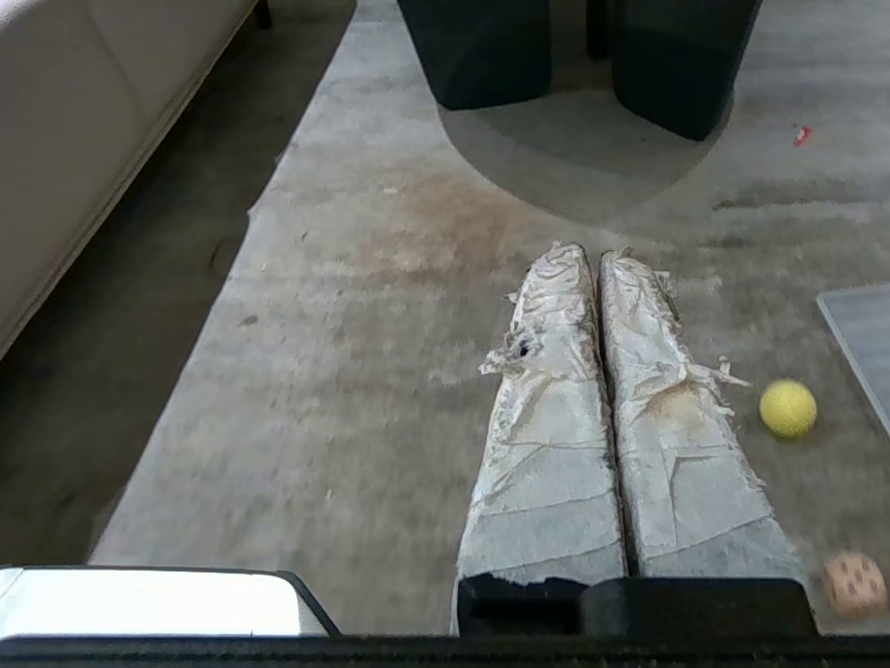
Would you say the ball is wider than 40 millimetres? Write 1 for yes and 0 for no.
1

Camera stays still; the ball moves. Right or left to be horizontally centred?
Left.

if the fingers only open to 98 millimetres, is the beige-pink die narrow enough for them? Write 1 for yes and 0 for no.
1

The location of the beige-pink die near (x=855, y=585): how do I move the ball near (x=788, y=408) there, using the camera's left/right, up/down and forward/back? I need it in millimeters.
Right 17 millimetres, down 157 millimetres and back 134 millimetres.

